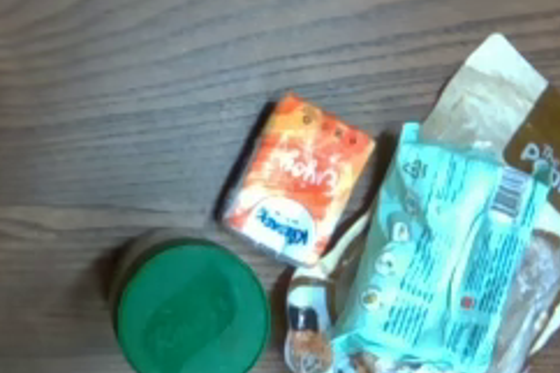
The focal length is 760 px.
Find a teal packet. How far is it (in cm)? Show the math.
Position in the image: (457, 205)
Edge pixels: (407, 357), (476, 153)
Span in pixels = sqrt((476 - 407)^2 + (357 - 153)^2) = 215 px
Actual span ≈ 10.8 cm
Distance = focal length * actual span / span in pixels = 760 * 10.8 / 215 = 38.2 cm
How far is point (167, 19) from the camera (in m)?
0.394
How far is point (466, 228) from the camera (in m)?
0.371
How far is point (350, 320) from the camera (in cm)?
37.2
